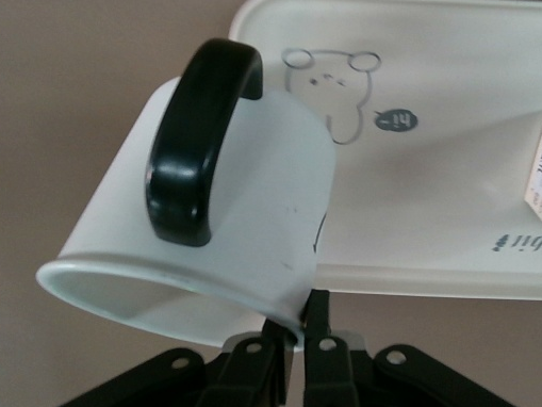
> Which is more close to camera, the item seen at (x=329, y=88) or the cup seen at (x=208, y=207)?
cup
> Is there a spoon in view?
No, there is no spoon in view.
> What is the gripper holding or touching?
It is gripping the rim of a white mug with a black handle.
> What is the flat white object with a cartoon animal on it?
A white tray
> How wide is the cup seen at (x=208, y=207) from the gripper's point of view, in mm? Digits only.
80
